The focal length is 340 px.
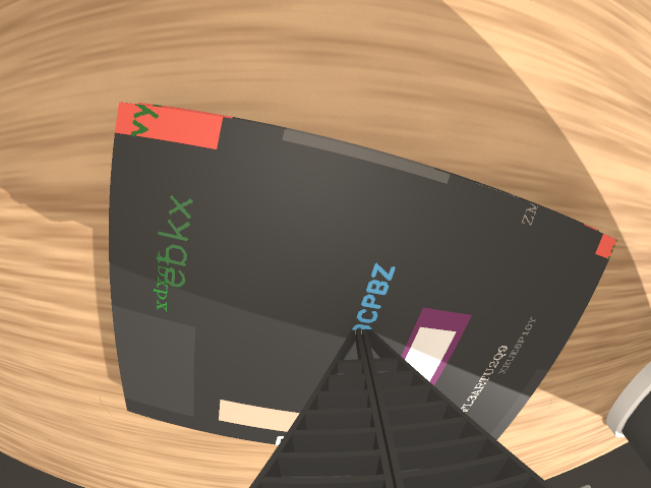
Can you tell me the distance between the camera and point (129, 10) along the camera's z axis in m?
0.085

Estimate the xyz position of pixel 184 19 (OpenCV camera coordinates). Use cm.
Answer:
(-4.7, -7.6, 8.9)

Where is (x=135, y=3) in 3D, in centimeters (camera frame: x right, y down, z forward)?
(-6.7, -8.5, 8.4)

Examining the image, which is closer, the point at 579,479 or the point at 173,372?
the point at 173,372

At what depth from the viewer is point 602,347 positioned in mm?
161

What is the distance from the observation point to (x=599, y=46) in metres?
0.095

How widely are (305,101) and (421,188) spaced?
1.85 inches

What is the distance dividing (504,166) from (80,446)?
31.1 centimetres

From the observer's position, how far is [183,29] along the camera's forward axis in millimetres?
90

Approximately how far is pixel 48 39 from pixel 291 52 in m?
0.101

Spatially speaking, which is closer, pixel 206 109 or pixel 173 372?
pixel 206 109

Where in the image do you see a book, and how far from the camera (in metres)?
(318, 263), 0.109 metres

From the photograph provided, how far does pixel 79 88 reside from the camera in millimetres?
93

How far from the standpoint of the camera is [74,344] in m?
0.134

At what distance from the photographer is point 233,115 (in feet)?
0.339

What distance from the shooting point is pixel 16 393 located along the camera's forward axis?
150 mm

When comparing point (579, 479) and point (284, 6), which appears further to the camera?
point (579, 479)

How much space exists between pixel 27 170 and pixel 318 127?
125 mm
